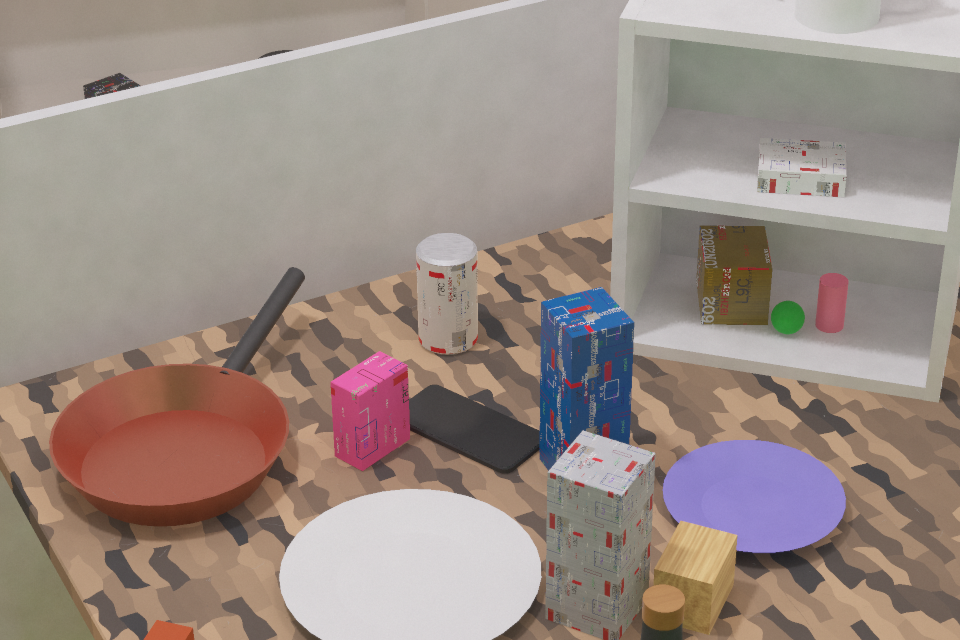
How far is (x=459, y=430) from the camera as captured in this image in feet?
6.918

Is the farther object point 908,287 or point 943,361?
point 908,287

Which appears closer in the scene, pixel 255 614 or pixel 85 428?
pixel 255 614

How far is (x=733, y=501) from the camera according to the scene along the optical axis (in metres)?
2.014

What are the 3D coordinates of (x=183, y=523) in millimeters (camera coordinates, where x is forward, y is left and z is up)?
(1993, 290, -199)

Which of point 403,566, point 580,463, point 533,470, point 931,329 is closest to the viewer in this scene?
point 580,463

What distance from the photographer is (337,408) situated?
204.6cm

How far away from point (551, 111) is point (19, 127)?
651 millimetres

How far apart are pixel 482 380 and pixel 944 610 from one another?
22.36 inches

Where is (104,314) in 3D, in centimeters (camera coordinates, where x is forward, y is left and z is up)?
(226.7, 41.8, 0.6)

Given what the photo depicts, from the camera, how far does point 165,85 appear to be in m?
2.172

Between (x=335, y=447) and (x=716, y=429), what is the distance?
1.300 feet

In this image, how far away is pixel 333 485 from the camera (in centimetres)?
204.6

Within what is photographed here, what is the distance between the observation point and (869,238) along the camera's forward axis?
229.6 centimetres

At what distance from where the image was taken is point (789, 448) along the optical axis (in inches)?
81.05

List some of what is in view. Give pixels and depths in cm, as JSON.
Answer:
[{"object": "can", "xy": [447, 293], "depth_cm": 219.0}]

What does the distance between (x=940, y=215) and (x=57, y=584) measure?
111.4 centimetres

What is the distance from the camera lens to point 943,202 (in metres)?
2.097
